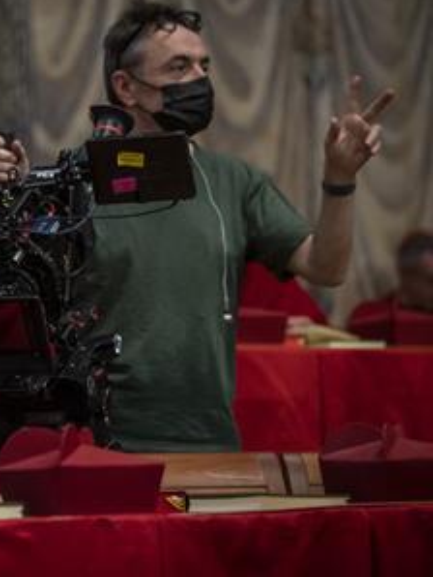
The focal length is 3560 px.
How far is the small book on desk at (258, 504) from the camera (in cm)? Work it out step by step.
Endpoints: (189, 507), (347, 500)
Physical size ≈ 29.7 cm
Size in the image = √((347 - 189)² + (507 - 500)²) = 158 px
Distance from the camera = focal length × physical size / size in the image = 3560 × 29.7 / 158 = 669.2 cm
